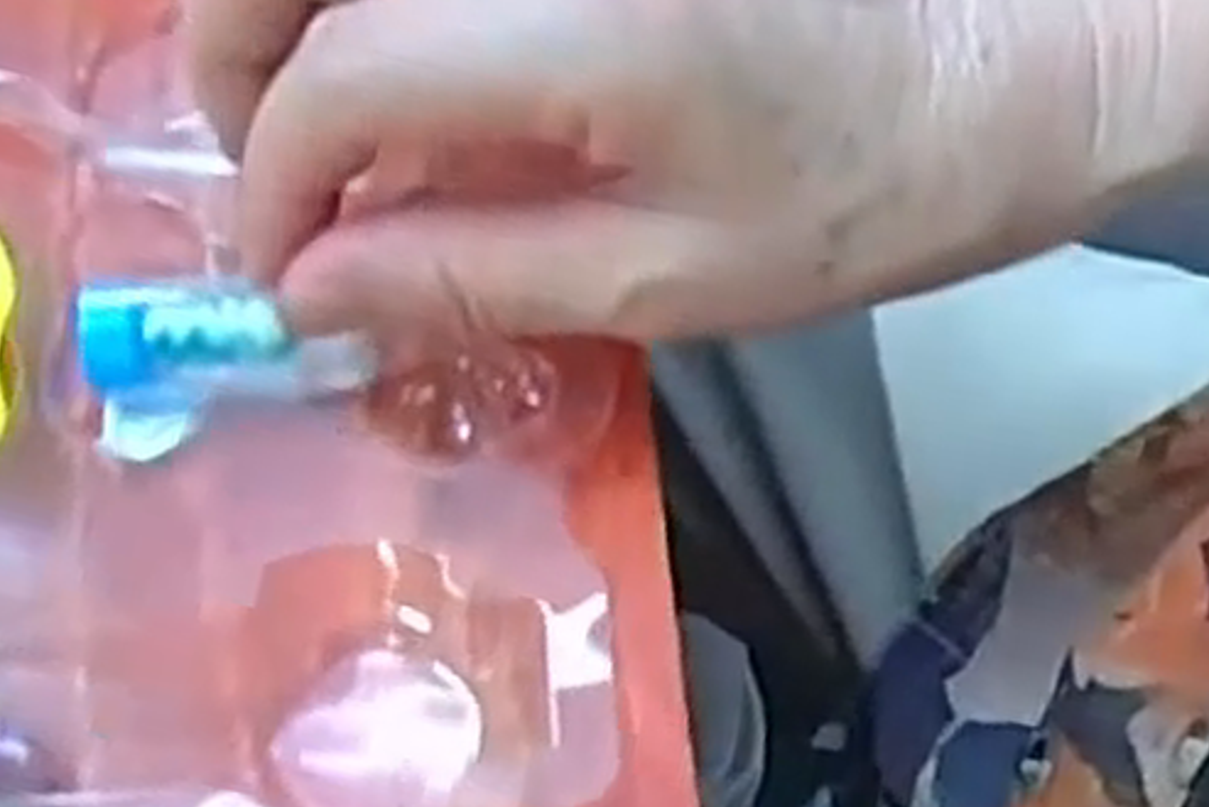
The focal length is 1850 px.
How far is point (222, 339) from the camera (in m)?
0.30
